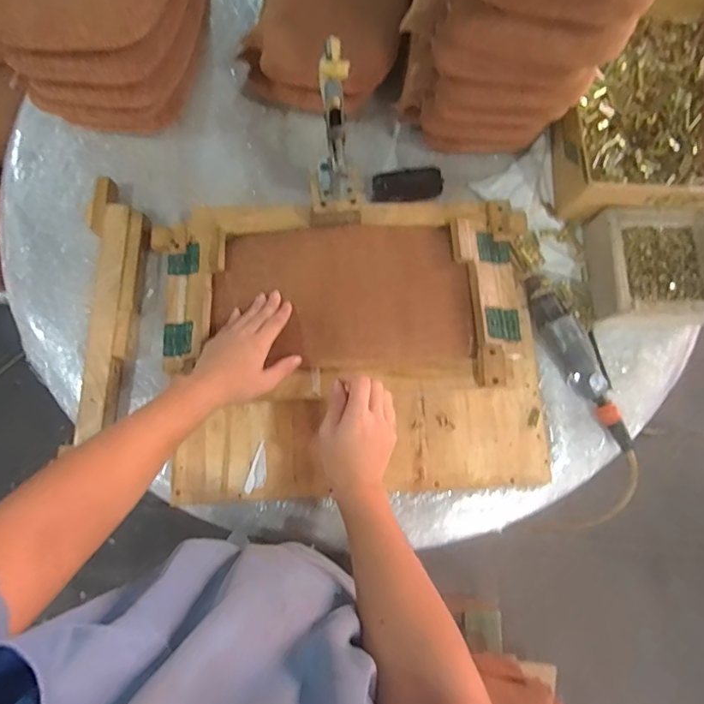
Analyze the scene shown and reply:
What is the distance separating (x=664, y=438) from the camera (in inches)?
61.22

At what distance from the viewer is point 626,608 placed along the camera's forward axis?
1.448 meters

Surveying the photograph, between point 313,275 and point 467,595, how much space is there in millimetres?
1061

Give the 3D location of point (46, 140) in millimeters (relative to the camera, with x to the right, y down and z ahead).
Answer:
(-510, -354, 793)

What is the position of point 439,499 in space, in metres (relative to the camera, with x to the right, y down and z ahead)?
(0.127, 0.213, 0.709)

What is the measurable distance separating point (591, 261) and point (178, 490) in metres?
0.704

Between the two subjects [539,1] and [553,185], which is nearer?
[539,1]

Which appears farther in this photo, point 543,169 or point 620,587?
point 620,587

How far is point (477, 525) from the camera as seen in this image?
27.96 inches

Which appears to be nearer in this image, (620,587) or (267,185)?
(267,185)

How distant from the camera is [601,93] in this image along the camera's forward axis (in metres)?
0.796

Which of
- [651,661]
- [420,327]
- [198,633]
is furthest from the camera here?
[651,661]

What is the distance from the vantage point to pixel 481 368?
0.681 meters

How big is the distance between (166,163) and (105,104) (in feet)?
0.421

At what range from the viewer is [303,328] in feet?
2.181

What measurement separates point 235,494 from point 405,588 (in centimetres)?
33.1

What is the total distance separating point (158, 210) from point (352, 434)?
518 millimetres

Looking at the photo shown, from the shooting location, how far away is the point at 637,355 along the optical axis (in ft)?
2.482

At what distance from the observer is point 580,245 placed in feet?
2.555

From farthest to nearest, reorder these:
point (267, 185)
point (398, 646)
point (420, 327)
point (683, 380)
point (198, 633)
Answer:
1. point (683, 380)
2. point (267, 185)
3. point (420, 327)
4. point (398, 646)
5. point (198, 633)

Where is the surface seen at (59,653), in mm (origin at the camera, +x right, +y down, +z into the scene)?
(-149, 153, 248)

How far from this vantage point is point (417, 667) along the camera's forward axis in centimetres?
38.4

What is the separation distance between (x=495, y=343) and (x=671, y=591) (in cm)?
121.7
